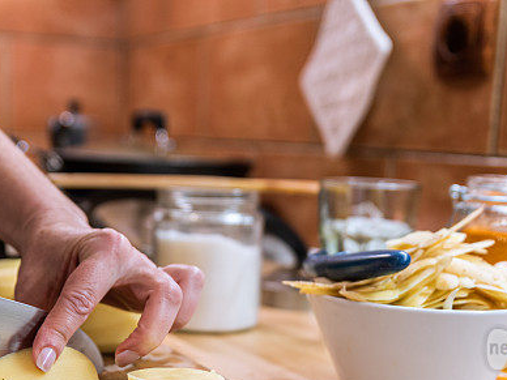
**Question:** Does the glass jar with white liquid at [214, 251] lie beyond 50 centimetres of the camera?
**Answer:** yes

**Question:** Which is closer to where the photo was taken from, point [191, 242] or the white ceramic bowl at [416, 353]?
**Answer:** the white ceramic bowl at [416, 353]

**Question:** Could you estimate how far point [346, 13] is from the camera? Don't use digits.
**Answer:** one hundred thirty-six centimetres

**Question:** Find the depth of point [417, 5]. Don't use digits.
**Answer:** one hundred twenty-nine centimetres

